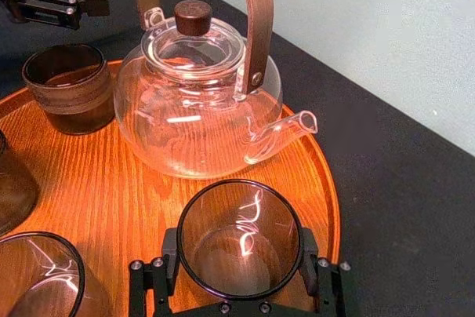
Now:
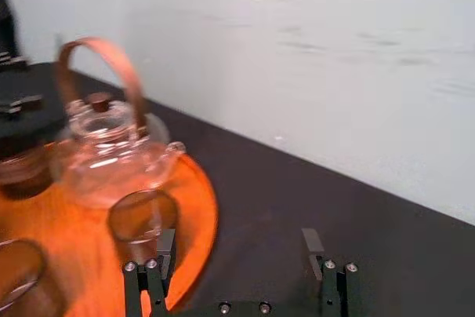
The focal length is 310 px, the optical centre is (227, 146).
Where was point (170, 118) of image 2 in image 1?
[276, 50]
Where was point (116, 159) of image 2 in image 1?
[203, 116]
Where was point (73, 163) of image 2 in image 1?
[141, 108]
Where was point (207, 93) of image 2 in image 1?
[336, 22]
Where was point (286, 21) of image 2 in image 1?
out of view
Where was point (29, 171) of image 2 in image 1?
[85, 102]
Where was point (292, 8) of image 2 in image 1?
out of view
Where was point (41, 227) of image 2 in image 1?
[94, 182]
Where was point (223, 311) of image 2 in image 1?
on the gripper
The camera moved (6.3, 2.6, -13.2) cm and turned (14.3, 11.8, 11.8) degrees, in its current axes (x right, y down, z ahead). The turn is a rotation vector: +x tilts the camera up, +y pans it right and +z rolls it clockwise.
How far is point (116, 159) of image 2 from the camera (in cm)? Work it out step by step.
Same point in image 1: (203, 116)
Lens distortion: small
Without the rotation = (203, 116) rotated by (-14.3, -11.8, -11.8) degrees = (139, 207)
Parallax in y = 207 - 159 = 48 px
Pixels from centre = 207 - 146 = 61 px
Depth = (focal length × move down - pixels from centre × move ahead) / parallax = (310 × 2.6 - 61 × (-13.2)) / 48 = (806 - (-805.2)) / 48 = 1611.2 / 48 = 33.6 cm
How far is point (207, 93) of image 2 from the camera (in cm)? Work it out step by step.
Same point in image 1: (336, 22)
Lens distortion: small
Without the rotation = (336, 22) rotated by (-14.3, -11.8, -11.8) degrees = (247, 97)
Parallax in x = 247 - 207 = 40 px
Pixels from centre = 247 - 227 = 20 px
Depth = (focal length × move right - pixels from centre × move ahead) / parallax = (310 × 6.3 - 20 × (-13.2)) / 40 = (1953 - (-264)) / 40 = 2217 / 40 = 55.4 cm
